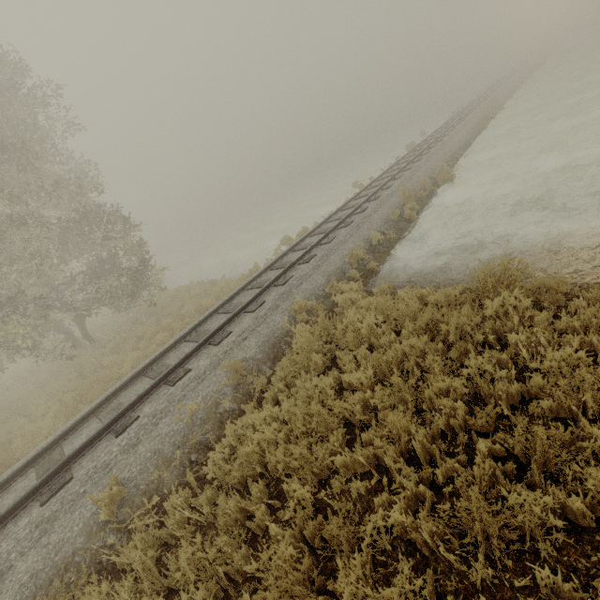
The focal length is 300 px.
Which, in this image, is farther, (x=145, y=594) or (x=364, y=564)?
(x=145, y=594)

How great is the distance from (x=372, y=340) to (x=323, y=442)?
6.41 feet

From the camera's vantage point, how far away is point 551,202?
7.86 m

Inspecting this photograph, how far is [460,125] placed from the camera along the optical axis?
21328 mm

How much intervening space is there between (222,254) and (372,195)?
17326 mm

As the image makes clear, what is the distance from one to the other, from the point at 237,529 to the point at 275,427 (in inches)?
50.8

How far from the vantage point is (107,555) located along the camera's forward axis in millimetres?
4305

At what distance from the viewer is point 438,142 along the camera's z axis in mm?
19328

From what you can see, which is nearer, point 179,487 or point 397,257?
point 179,487

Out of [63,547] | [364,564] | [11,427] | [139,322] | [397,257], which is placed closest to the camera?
[364,564]

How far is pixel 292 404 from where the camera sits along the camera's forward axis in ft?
15.8

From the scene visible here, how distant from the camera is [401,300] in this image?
21.6 ft

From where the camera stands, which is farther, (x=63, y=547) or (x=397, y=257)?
(x=397, y=257)

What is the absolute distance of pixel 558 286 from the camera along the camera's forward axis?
4512 millimetres

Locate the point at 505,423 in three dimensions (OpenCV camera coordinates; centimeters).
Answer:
(243, 146, 354)

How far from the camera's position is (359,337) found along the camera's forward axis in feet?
19.1

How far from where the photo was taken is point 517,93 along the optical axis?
1107 inches

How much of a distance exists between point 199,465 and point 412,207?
10.7 m

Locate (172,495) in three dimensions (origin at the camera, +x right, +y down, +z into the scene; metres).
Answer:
(-1.93, 2.97, 4.55)

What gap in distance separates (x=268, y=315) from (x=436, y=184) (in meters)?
10.4

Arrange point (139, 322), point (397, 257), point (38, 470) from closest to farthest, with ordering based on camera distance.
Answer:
point (38, 470) < point (397, 257) < point (139, 322)
